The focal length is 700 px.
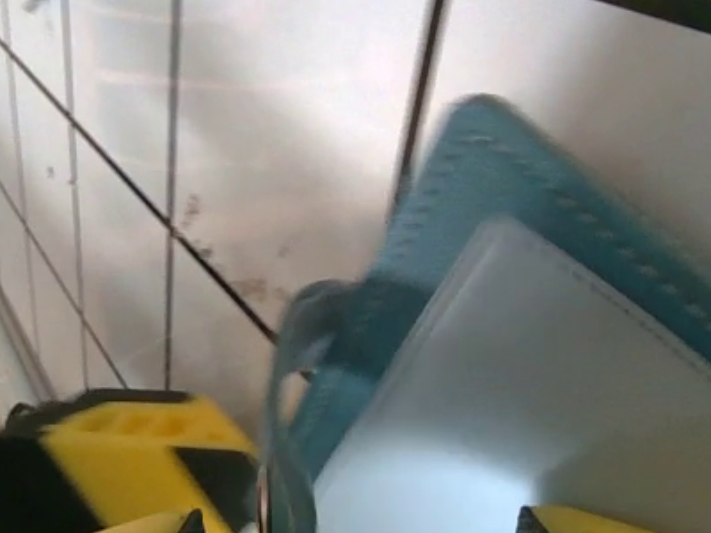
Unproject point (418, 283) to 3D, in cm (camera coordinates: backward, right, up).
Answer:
(-11.5, 1.0, -0.3)

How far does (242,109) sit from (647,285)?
0.115m

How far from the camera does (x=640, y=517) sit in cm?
8.7

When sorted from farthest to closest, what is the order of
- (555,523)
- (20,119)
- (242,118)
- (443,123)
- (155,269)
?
(20,119) > (155,269) > (242,118) > (443,123) > (555,523)

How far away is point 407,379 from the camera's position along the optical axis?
0.380ft

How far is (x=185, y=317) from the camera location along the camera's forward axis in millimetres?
230

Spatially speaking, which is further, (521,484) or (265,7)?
(265,7)

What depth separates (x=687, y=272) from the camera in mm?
81

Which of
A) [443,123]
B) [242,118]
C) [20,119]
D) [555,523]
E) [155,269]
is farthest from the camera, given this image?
[20,119]

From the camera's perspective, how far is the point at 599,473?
0.300 ft

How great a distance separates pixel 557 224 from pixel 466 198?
0.054 ft

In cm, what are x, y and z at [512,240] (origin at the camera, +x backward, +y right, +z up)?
(-9.8, 2.2, 0.4)

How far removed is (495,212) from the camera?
101 mm

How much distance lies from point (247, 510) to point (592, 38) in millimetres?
127

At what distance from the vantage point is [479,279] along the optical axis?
10.4 cm

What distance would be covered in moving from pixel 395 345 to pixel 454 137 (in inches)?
1.47

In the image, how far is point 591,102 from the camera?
9.5 centimetres

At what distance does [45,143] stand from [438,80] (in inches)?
10.64

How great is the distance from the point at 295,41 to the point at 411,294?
6.5 centimetres

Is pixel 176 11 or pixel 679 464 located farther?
pixel 176 11

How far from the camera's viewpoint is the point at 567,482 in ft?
0.313

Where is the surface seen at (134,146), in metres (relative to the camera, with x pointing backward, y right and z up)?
(-0.237, -0.075, 0.041)

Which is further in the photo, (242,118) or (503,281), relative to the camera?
(242,118)
